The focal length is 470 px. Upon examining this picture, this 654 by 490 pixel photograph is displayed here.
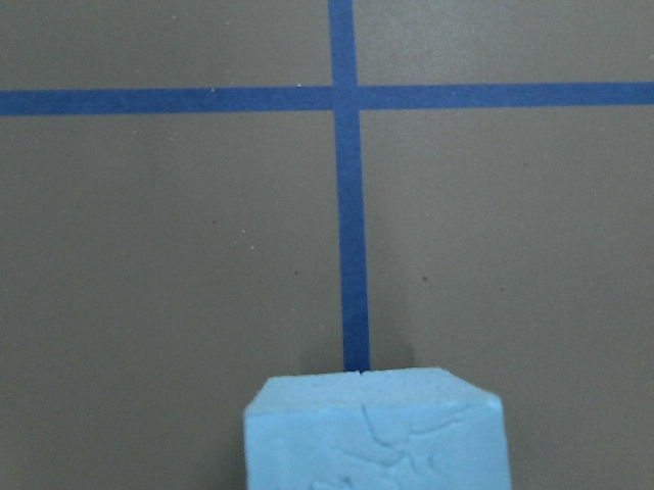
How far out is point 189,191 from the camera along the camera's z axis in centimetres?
17.6

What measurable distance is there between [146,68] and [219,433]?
0.454ft

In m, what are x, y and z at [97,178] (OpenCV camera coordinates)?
(-0.085, -0.024, 0.174)

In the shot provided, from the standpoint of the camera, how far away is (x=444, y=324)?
0.581 feet

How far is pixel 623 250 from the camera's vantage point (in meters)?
0.185

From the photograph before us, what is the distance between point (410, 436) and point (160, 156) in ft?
0.435

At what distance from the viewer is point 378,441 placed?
4.01 inches

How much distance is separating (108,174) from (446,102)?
0.132m

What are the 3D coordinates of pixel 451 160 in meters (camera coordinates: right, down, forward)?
(0.048, -0.032, 0.184)

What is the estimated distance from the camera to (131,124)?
0.582ft

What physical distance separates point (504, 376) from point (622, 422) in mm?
49

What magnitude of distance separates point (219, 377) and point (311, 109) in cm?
10.6

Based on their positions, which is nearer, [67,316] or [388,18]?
[67,316]

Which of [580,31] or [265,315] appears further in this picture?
[580,31]

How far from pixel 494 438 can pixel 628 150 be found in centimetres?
14.6

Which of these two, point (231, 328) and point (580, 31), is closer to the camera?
point (231, 328)

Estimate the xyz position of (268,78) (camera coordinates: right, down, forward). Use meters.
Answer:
(-0.023, -0.064, 0.183)

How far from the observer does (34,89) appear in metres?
0.176

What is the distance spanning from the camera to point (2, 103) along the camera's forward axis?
175mm

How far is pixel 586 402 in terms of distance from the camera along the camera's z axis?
17.7 cm

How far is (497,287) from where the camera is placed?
180mm
